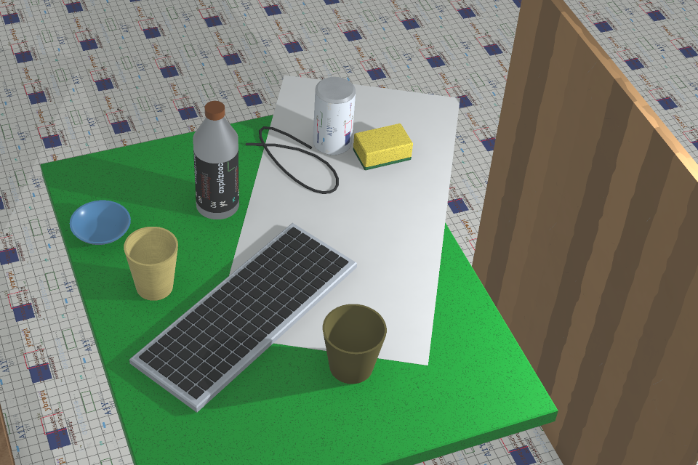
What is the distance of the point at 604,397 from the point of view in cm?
227.6

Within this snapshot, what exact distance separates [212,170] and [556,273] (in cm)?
75.0

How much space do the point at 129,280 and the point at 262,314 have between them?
219mm

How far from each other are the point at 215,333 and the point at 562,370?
0.86 metres

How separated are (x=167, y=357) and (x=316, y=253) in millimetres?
295

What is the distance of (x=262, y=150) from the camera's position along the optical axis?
6.943 ft

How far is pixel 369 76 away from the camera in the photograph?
332.2 cm

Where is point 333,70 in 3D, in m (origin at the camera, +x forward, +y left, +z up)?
(3.330, 0.041, 0.428)

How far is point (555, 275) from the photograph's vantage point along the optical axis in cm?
235.3

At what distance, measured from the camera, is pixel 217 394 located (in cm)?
176.3

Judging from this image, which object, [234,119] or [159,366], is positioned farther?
[234,119]

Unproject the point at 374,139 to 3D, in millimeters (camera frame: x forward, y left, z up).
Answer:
(2092, -43, 154)

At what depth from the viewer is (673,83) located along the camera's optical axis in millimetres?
3372

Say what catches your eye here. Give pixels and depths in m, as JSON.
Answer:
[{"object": "cup", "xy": [353, 337], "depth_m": 1.815}, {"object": "sponge", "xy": [382, 146], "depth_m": 2.082}]

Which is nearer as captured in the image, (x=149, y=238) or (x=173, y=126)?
(x=149, y=238)

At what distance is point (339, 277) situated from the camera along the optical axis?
1910 millimetres

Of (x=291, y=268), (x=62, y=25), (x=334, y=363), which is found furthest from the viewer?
(x=62, y=25)

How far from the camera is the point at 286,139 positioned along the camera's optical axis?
84.15 inches
